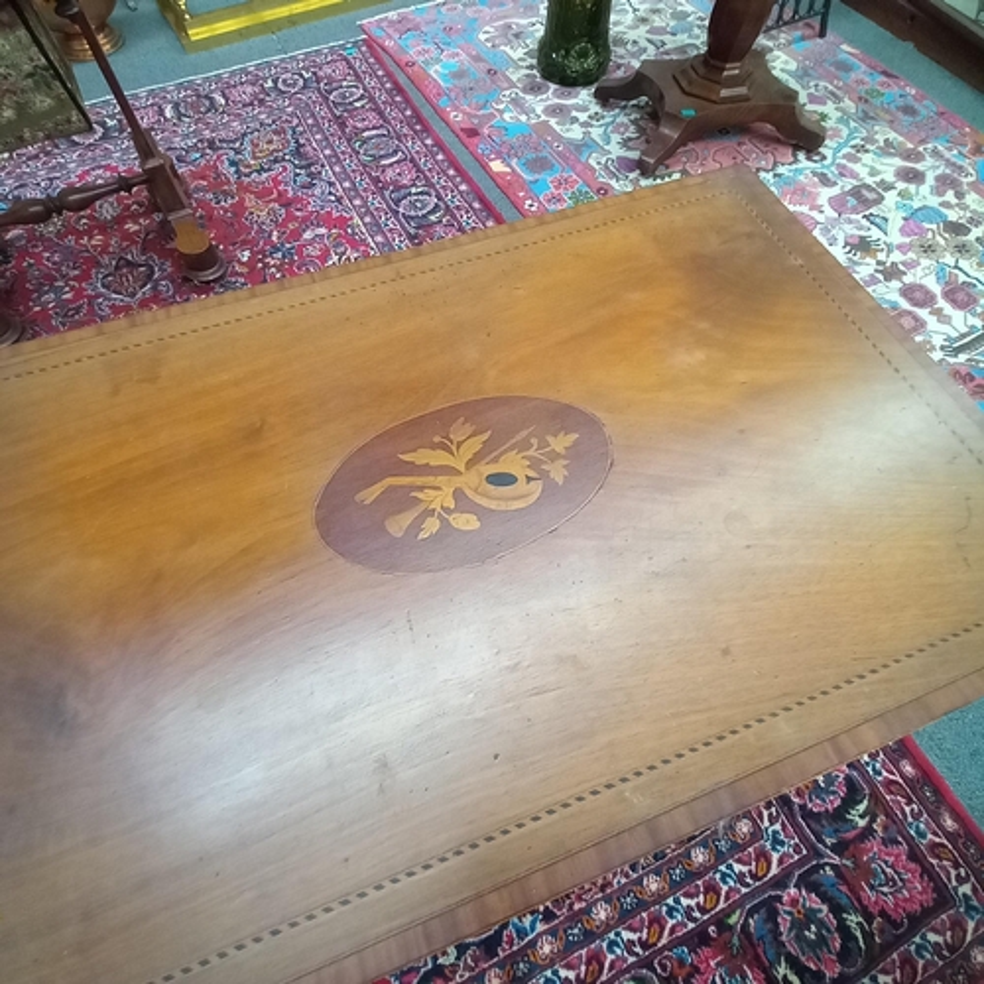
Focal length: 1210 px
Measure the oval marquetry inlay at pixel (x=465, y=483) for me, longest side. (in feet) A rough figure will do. 1 ft
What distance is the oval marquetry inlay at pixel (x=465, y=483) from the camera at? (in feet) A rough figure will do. 4 ft
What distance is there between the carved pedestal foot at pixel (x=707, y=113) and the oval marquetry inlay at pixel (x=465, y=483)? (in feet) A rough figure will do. 4 ft
